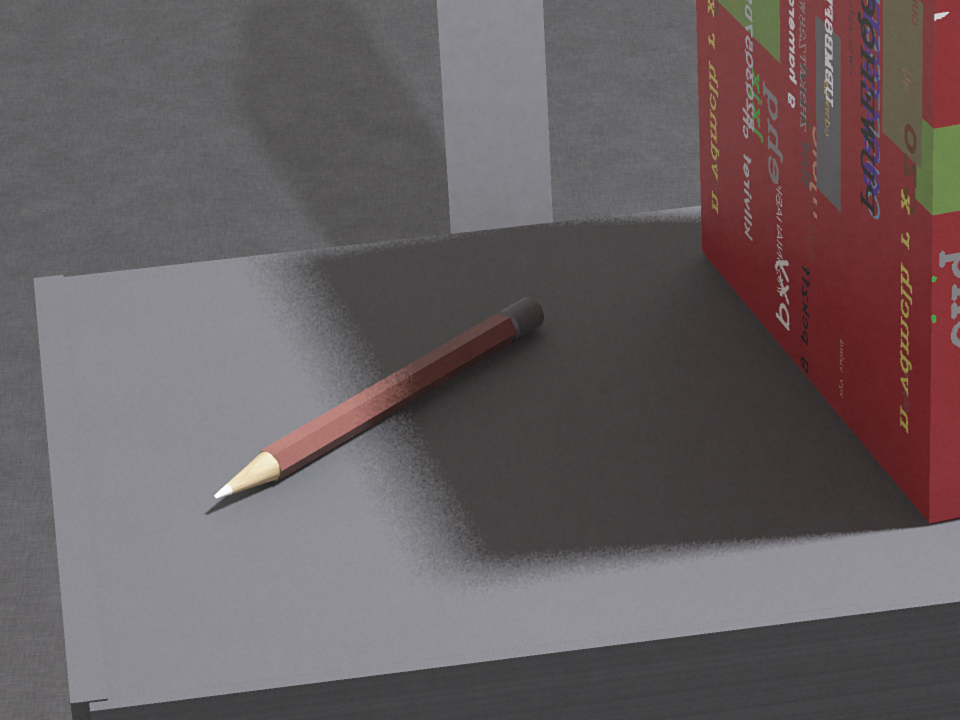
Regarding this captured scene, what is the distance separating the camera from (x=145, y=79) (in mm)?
4805

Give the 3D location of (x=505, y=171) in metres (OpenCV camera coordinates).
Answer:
(0.027, -0.203, 3.685)

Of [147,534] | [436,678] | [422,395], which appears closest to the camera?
[436,678]

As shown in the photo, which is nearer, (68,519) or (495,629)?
(495,629)

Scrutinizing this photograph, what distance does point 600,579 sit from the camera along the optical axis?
79.1cm

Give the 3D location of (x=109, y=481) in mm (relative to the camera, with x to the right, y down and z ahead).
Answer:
(-91, 30, 844)

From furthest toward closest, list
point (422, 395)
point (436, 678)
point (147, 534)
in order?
point (422, 395)
point (147, 534)
point (436, 678)

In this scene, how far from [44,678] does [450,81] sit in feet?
2.51

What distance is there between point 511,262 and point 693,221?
5.6 centimetres

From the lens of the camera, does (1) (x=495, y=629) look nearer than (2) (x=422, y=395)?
Yes

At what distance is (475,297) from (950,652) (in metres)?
0.20

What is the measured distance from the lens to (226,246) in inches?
169.43

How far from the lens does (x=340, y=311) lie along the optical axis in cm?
92.1

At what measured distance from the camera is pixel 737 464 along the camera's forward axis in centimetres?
83.6

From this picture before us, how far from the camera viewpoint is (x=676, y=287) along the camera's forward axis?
92.4 cm

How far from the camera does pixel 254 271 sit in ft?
3.10

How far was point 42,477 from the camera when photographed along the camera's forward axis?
3.79 m

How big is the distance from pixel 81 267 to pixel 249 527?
348.2 centimetres

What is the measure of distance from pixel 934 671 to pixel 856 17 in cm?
15.2

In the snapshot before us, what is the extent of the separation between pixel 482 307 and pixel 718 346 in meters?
0.07

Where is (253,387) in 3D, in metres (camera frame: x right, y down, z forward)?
(-0.059, 0.007, 0.885)

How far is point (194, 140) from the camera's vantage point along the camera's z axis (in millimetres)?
4606
